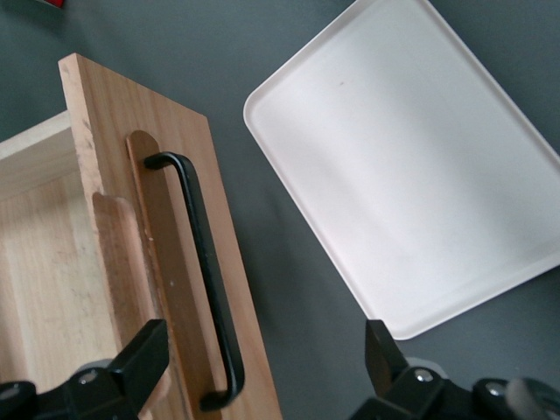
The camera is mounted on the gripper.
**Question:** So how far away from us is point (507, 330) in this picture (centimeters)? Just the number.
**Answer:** 37.6

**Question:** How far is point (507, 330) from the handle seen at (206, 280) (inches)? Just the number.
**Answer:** 14.0

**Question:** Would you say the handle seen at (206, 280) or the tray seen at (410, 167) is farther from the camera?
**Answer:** tray

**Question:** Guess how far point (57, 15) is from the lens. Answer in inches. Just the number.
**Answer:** 24.5

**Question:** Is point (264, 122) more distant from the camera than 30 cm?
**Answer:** yes

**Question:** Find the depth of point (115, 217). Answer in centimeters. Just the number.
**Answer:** 20.3

